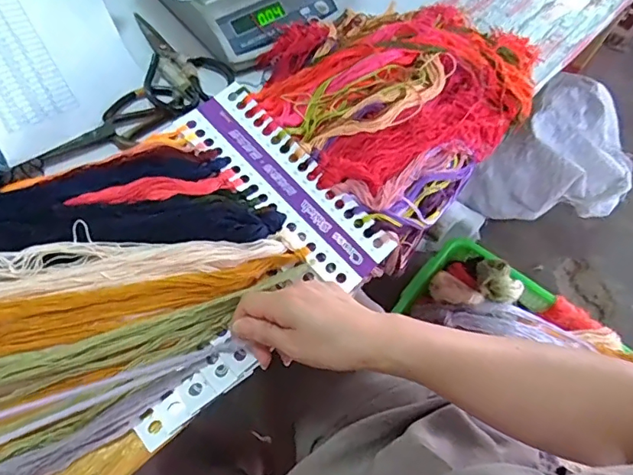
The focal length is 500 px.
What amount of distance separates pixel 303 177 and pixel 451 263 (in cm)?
71.3

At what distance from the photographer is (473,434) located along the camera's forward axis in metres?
0.468

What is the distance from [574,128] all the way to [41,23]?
1.000 meters

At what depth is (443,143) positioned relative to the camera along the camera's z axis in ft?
1.848

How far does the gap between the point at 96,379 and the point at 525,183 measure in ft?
3.120

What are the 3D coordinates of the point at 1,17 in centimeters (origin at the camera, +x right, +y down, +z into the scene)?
(-33.7, -23.5, 49.5)

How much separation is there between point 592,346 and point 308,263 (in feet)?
2.679

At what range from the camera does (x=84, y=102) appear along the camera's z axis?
562mm

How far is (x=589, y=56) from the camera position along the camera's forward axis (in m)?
1.635

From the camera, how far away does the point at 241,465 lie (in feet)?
2.393

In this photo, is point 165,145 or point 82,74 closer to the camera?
point 165,145

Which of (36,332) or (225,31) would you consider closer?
(36,332)

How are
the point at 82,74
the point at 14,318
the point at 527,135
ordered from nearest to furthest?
the point at 14,318
the point at 82,74
the point at 527,135

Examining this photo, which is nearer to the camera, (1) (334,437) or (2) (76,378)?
(2) (76,378)

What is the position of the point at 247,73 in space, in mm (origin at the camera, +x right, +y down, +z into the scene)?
(-90, -212, 626)

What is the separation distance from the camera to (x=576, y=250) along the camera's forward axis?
4.273 ft

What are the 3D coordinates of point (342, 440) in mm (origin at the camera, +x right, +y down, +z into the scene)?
(24, 200, 503)

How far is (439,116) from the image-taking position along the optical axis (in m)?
0.570

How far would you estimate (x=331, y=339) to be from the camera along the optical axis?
387mm

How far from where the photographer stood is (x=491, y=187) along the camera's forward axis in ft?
3.668

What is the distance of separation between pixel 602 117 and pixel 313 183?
878 millimetres

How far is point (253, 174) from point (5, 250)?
0.235m

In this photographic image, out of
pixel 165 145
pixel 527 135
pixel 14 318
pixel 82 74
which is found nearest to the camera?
pixel 14 318
